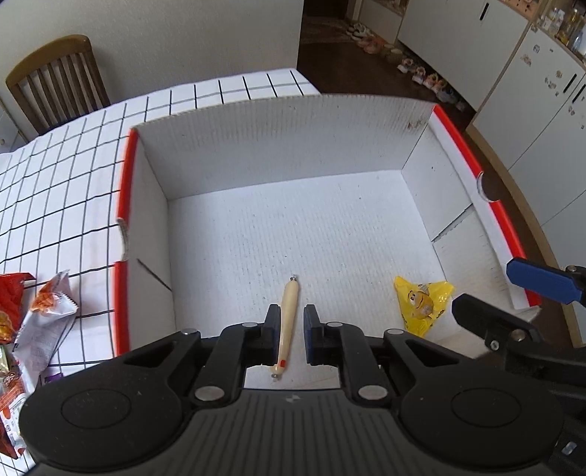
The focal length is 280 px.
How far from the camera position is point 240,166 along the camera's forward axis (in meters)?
0.258

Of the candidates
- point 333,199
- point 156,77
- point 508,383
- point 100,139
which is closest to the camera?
point 508,383

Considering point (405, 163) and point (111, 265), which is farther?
point (405, 163)

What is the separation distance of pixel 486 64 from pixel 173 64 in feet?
5.621

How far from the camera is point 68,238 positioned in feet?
0.807

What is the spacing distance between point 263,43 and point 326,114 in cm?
99.4

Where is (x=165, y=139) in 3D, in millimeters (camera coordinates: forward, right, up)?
(201, -104, 81)

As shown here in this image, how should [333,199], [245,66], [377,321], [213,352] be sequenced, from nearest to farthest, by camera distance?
1. [213,352]
2. [377,321]
3. [333,199]
4. [245,66]

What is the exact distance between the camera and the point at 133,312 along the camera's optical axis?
0.459ft

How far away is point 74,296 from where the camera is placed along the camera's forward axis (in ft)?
0.722

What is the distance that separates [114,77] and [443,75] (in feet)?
6.553

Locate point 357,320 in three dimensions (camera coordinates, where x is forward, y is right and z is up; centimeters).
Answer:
(23.5, 5.7, -7.3)

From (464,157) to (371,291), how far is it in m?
0.150

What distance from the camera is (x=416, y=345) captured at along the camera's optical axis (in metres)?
0.083

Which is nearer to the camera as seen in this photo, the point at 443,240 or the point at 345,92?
the point at 443,240

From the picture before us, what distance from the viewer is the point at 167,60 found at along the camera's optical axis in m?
0.836

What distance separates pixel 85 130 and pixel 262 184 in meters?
0.310

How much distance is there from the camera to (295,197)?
0.938 ft

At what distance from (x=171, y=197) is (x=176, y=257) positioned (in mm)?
65

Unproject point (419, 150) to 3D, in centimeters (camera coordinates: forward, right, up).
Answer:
(26.8, 13.7, 9.4)

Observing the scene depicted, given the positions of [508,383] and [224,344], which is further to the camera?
[224,344]

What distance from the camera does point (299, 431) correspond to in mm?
47

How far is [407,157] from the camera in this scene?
0.294 meters
